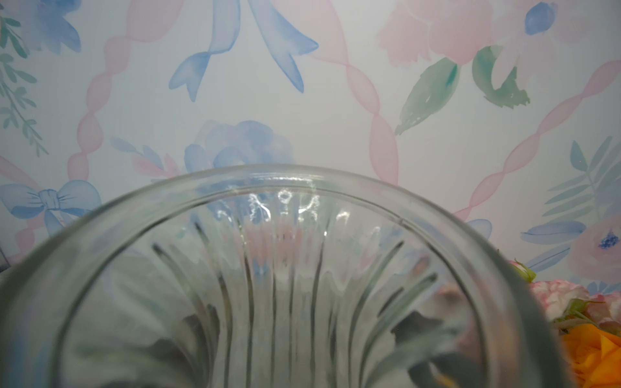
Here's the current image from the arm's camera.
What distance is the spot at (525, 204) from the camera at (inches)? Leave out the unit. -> 11.9
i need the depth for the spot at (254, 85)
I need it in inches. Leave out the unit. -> 10.0
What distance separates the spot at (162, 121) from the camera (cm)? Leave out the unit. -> 27.1
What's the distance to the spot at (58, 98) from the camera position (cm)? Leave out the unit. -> 26.3
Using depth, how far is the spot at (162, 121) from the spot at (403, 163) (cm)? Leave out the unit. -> 31.1
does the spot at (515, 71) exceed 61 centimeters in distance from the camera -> no
